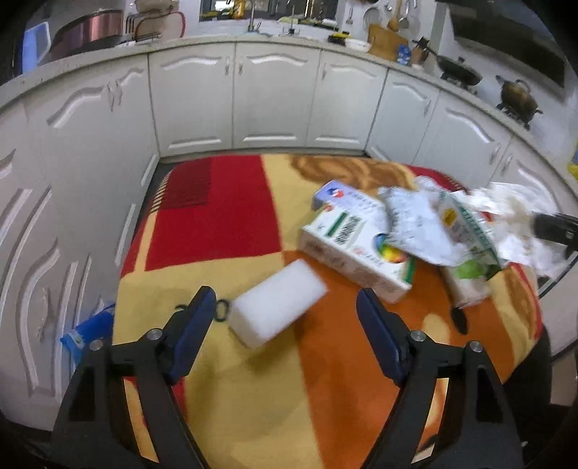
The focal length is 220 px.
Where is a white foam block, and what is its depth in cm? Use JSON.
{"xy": [270, 306], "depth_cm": 12.1}
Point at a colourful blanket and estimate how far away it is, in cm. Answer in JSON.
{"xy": [310, 399], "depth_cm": 11.7}
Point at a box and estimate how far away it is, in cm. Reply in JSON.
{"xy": [340, 238], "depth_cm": 17.8}
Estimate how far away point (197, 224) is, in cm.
20.6
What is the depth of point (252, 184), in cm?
25.7
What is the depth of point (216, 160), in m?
0.286
